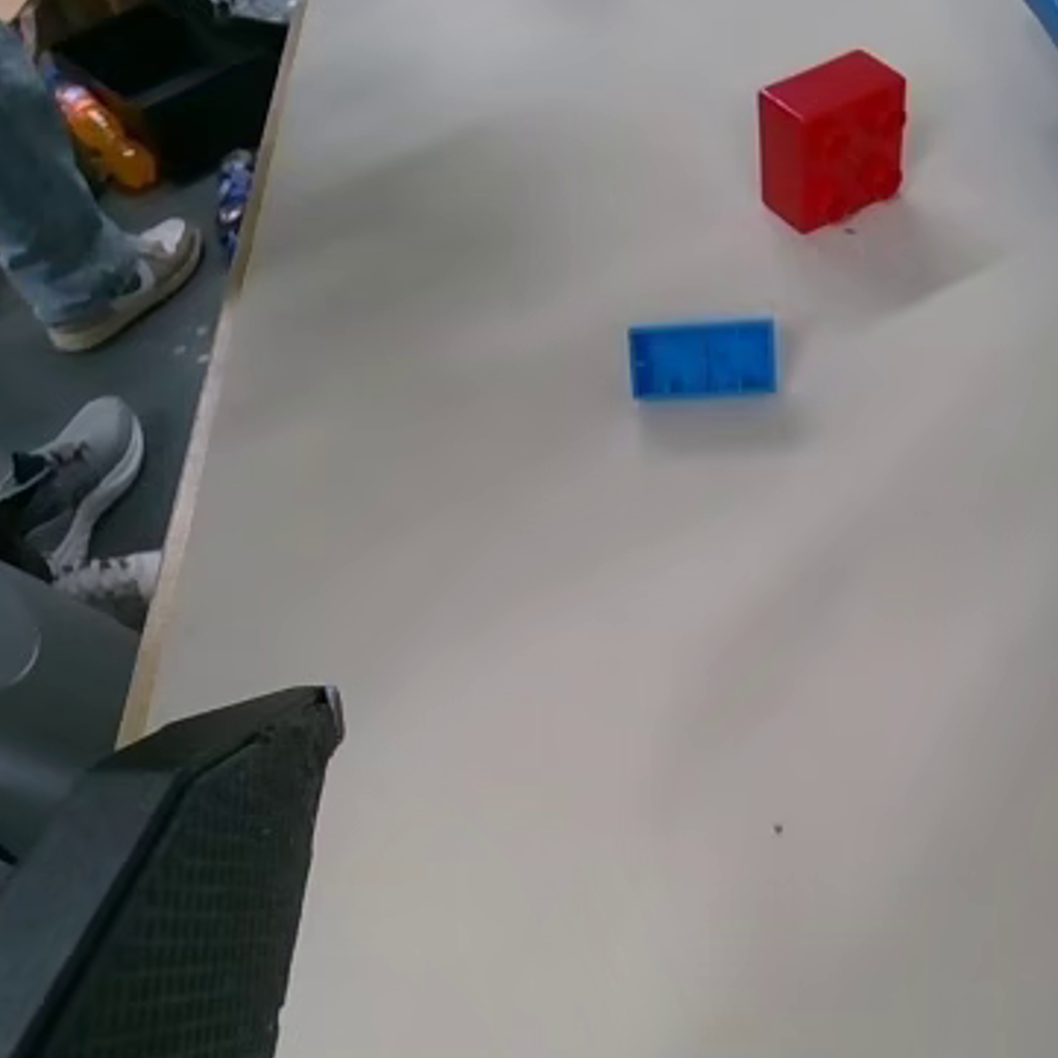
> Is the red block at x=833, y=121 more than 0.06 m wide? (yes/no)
No
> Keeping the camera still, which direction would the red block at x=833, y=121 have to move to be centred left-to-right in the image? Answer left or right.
Left
